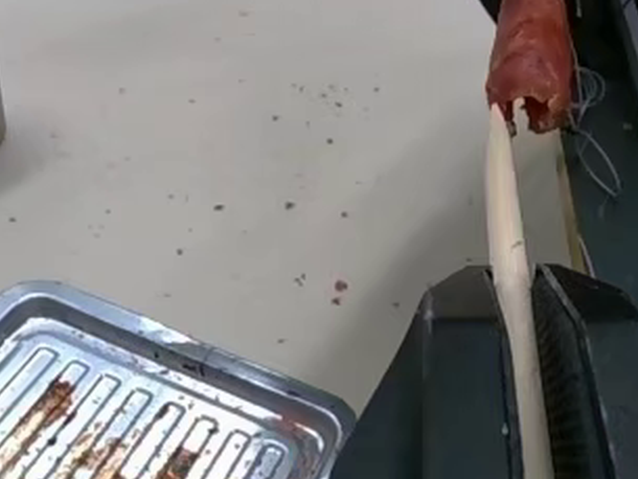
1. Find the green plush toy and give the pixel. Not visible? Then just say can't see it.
can't see it
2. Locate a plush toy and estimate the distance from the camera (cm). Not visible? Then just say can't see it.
can't see it
